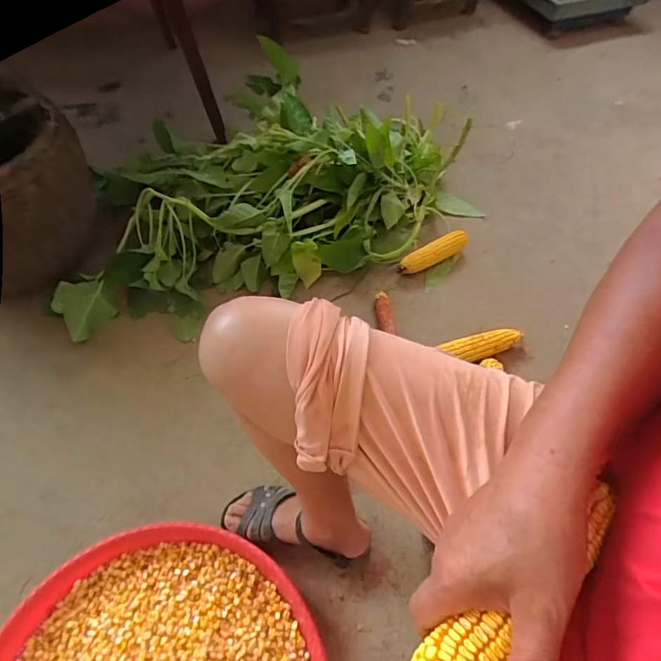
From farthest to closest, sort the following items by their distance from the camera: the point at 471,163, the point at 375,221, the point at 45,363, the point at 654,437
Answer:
1. the point at 471,163
2. the point at 375,221
3. the point at 45,363
4. the point at 654,437

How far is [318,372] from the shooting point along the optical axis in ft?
1.214

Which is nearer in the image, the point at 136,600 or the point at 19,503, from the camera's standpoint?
the point at 136,600

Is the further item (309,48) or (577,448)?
(309,48)

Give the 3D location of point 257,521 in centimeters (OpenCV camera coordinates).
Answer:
(-11.4, 29.6, 69.4)

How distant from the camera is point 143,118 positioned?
1.332m

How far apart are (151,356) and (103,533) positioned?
1.062ft

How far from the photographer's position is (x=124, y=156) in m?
1.372

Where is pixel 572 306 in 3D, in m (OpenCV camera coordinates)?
(0.533, -0.053, 0.987)

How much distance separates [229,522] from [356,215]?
67.6 centimetres

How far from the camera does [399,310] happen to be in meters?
0.963

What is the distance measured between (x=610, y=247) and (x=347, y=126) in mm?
711

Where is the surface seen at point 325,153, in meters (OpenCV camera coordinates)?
(-0.011, -0.381, 0.963)

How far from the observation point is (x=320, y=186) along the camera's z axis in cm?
98.5

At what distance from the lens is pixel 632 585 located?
0.775ft

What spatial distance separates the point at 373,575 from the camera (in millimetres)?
699

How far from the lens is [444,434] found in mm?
371

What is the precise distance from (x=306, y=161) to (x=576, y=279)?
0.668m

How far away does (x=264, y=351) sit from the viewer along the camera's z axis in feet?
1.238

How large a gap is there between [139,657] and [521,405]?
23.40 inches

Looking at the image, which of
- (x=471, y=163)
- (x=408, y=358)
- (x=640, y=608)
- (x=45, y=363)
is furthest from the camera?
(x=471, y=163)

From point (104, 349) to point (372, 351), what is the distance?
706 mm
